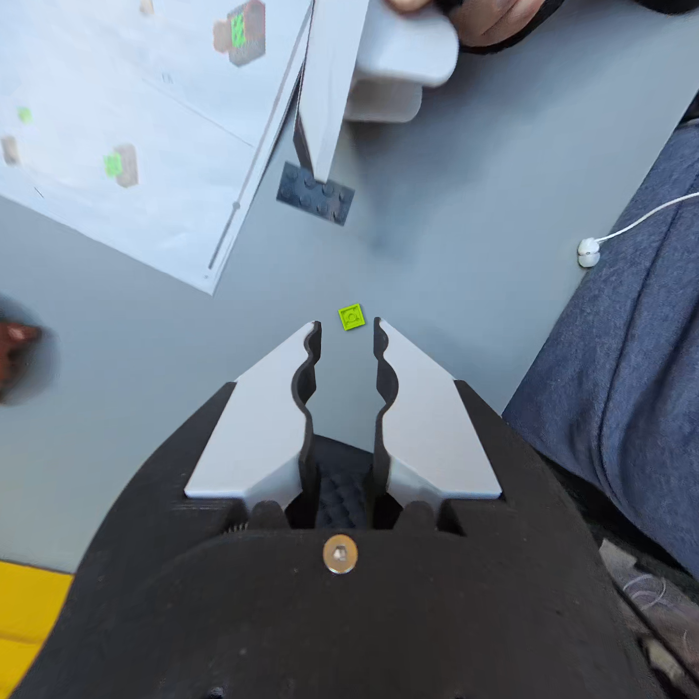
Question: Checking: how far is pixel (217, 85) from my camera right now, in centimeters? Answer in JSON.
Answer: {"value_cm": 17.1}

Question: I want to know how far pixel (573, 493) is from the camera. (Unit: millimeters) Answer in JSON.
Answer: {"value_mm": 401}

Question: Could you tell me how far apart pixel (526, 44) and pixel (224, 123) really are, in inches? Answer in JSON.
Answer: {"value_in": 7.6}

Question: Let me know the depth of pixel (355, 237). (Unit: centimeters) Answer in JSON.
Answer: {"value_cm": 20.6}

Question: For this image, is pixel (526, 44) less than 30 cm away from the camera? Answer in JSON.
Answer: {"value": true}

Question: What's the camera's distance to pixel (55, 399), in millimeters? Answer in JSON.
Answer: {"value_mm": 215}

